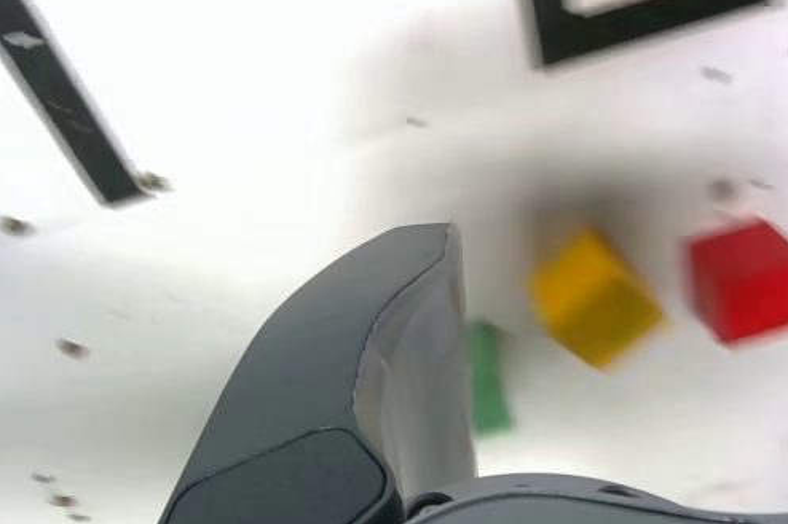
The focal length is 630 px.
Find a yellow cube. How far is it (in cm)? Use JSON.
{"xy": [595, 300], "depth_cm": 26.5}
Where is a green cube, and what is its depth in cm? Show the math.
Position in the image: (492, 376)
Endpoints: (486, 321), (493, 434)
Size in the image = √((493 - 486)² + (434 - 321)²) = 113 px
Physical size ≈ 5.6 cm
Distance = focal length · physical size / size in the image = 630 · 5.6 / 113 = 31.2 cm
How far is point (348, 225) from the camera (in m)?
0.278
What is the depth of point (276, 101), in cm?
24.5
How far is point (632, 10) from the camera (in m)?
0.239
